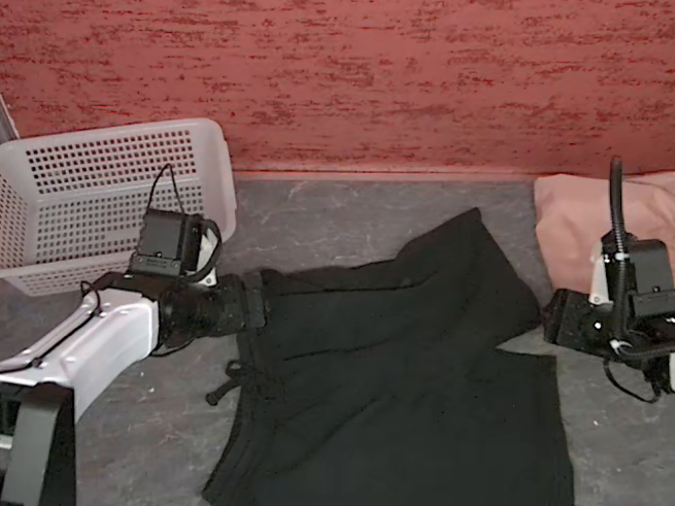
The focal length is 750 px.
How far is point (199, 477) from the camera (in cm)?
91.2
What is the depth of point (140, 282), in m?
0.703
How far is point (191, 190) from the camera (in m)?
1.211
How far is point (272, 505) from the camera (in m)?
0.883
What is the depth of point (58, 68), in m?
1.107
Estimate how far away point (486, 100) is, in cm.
113.1
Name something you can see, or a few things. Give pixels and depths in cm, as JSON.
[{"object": "black shorts", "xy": [393, 408], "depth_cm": 94.5}, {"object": "white plastic basket", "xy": [57, 209], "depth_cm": 118.4}]
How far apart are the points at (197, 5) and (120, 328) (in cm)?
55.9
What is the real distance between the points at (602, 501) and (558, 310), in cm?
24.2
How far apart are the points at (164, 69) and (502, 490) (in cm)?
75.3
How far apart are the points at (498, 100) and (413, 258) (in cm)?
27.6
